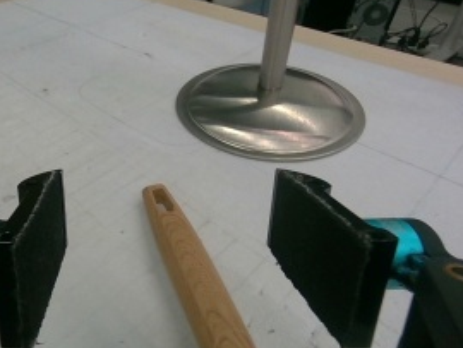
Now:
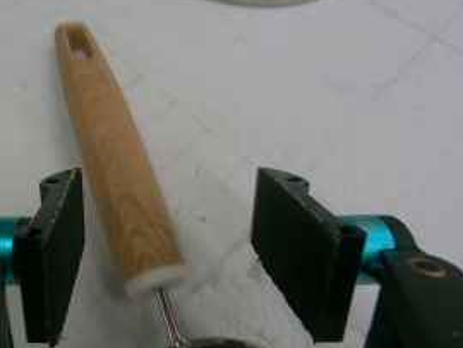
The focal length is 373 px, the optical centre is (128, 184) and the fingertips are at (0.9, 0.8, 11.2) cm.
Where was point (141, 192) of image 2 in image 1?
[222, 307]
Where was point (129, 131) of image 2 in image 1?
[207, 262]
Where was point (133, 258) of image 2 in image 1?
out of view
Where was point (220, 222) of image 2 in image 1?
[286, 333]
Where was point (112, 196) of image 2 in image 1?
[201, 311]
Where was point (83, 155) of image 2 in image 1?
[174, 281]
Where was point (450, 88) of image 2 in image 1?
out of view
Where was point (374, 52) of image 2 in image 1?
[392, 191]
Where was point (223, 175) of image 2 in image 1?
[283, 294]
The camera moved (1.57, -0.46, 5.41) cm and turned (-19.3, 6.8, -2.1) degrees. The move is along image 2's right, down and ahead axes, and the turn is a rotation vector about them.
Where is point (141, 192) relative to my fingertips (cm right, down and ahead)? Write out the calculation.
In image 1: (222, 307)
Lens distortion: small
Without the rotation = (222, 307) rotated by (19.3, -6.8, 2.1) degrees = (170, 178)
Shift in x = 170 - 141 = 29 px
Pixels from centre = 170 - 128 = 42 px
Depth = (focal length * move right - pixels from centre * move ahead) / shift = (373 * 1.57 - 42 * 5.41) / 29 = (585.61 - 227.22) / 29 = 358.39 / 29 = 12.4 cm
Right of the camera = (x - centre x) * depth / focal length = (141 - 128) * 12.4 / 373 = 0.4 cm
Down from the camera = (y - centre y) * depth / focal length = (192 - 184) * 12.4 / 373 = 0.3 cm
Offset = (right, down, depth) - fingertips = (0.4, 0.3, 12.4) - (0.9, 0.8, 11.2) = (-0.5, -0.5, 1.2) cm
Between the fingers? maybe
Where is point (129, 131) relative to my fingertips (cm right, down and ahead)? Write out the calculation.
In image 1: (207, 262)
Lens distortion: small
Without the rotation = (207, 262) rotated by (19.3, -6.8, 2.1) degrees = (160, 137)
Shift in x = 160 - 129 = 31 px
Pixels from centre = 160 - 128 = 32 px
Depth = (focal length * move right - pixels from centre * move ahead) / shift = (373 * 1.57 - 32 * 5.41) / 31 = (585.61 - 173.12) / 31 = 412.49 / 31 = 13.3 cm
Right of the camera = (x - centre x) * depth / focal length = (129 - 128) * 13.3 / 373 = 0.0 cm
Down from the camera = (y - centre y) * depth / focal length = (131 - 184) * 13.3 / 373 = -1.9 cm
Offset = (right, down, depth) - fingertips = (0.0, -1.9, 13.3) - (0.9, 0.8, 11.2) = (-0.9, -2.7, 2.1) cm
Between the fingers? no
